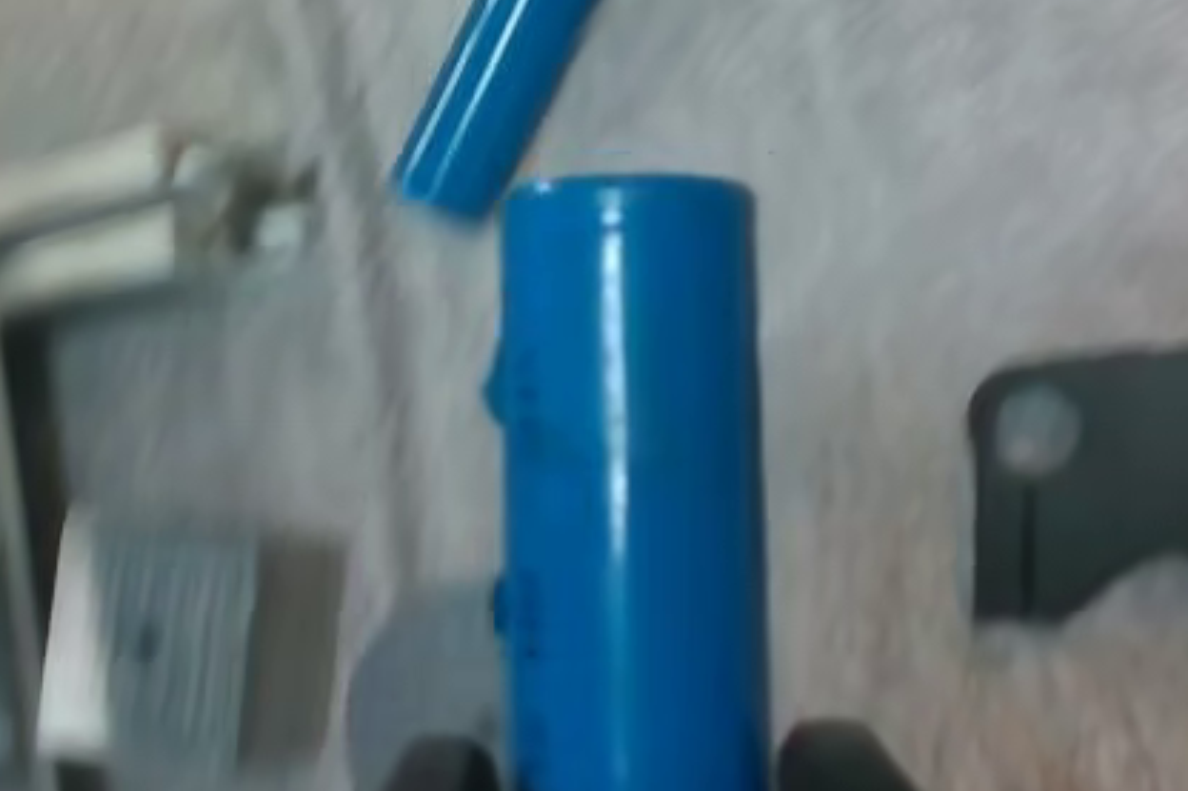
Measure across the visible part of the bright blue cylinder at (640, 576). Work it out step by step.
Physical span ≈ 1.5 cm
Endpoints: (499, 580), (762, 573)
Apparent span = √((762 − 499)² + (580 − 573)²) = 263 px
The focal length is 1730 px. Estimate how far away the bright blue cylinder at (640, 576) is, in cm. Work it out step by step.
Distance from the camera = focal length × physical span ÷ apparent span = 1730 × 1.5 ÷ 263 = 9.9 cm
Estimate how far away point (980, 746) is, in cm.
26.6
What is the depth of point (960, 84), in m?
0.28
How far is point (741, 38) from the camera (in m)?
0.29
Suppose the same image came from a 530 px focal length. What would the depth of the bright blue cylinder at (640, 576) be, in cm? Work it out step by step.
Distance from the camera = focal length × physical span ÷ apparent span = 530 × 1.5 ÷ 263 = 3.0 cm
